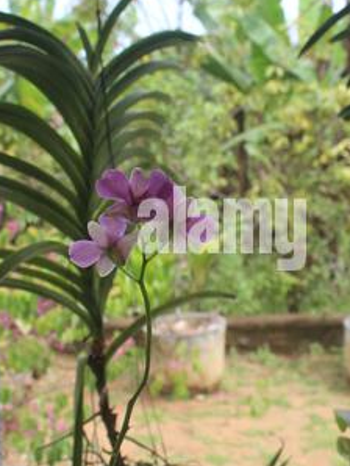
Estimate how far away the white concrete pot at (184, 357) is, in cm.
212.1
